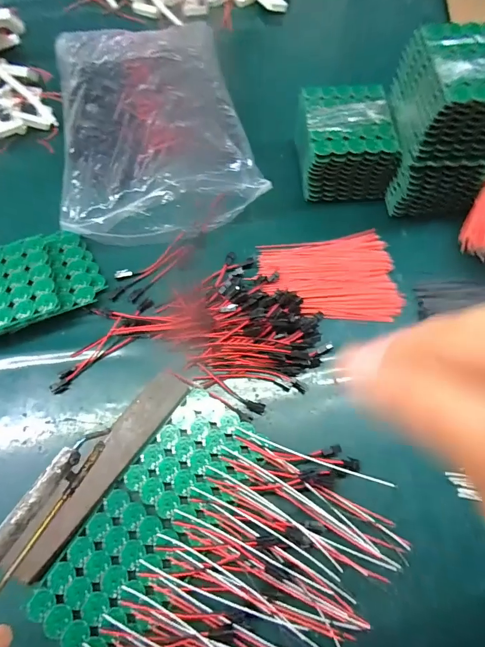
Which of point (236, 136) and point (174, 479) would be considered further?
point (236, 136)

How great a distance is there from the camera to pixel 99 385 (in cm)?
38.1

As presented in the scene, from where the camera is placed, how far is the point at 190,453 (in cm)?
34.6

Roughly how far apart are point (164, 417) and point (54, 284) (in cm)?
18.3

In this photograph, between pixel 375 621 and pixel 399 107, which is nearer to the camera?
pixel 375 621

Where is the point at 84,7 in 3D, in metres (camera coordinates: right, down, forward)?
(-0.272, -0.545, 0.642)

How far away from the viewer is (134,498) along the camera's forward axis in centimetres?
33.0

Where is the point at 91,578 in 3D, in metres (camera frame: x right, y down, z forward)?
(-0.123, 0.208, 0.305)

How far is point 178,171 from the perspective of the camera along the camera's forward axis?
39.7cm

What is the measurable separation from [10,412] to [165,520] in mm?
185

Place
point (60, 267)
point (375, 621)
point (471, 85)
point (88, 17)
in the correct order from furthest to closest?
point (88, 17), point (60, 267), point (471, 85), point (375, 621)

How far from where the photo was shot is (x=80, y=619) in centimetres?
29.5

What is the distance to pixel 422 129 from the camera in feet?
1.23

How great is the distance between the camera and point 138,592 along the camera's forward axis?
0.986 feet

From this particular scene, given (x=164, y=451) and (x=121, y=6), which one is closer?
(x=164, y=451)

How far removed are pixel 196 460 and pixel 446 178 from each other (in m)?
0.40

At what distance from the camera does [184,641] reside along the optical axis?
0.28m

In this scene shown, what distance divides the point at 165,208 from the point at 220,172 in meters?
0.10

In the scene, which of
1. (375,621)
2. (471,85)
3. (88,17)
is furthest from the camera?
(88,17)

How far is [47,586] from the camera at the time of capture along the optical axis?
0.990 feet

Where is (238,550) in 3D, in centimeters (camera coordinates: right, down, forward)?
(-0.3, 18.6, 30.4)

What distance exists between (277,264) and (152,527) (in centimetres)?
28.8

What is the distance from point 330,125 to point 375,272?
17.5cm
